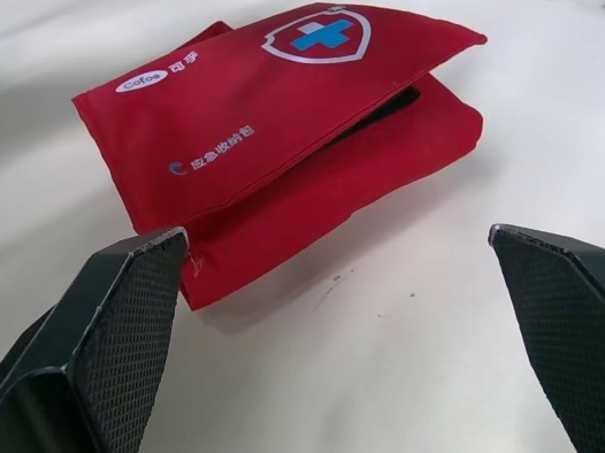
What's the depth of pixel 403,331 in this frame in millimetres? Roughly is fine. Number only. 209
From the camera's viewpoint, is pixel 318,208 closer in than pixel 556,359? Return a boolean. False
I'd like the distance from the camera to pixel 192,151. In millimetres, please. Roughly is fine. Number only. 208
